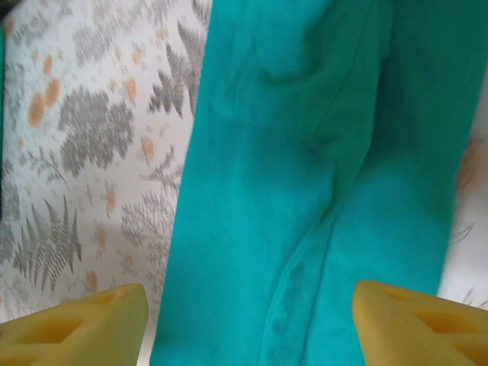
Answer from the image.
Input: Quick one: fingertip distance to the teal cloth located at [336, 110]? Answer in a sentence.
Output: Distance from the claw tips to the teal cloth located at [336, 110] is estimated at 9.3 cm.
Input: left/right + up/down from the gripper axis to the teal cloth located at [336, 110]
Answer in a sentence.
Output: In the tool frame, pointing the fingers straight at the teal cloth located at [336, 110] calls for a shift of 4.2 cm right and 4.4 cm up.
